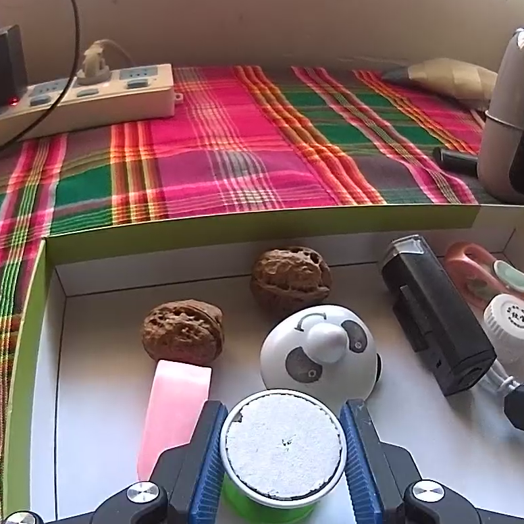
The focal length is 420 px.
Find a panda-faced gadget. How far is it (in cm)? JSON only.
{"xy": [320, 351], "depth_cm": 14.0}
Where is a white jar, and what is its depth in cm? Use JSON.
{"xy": [512, 321], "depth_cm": 16.3}
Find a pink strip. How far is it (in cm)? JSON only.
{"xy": [175, 415], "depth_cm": 11.6}
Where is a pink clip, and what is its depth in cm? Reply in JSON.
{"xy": [485, 273], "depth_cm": 17.8}
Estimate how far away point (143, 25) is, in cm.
37.1
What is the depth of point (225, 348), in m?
0.161
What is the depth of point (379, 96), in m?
0.388
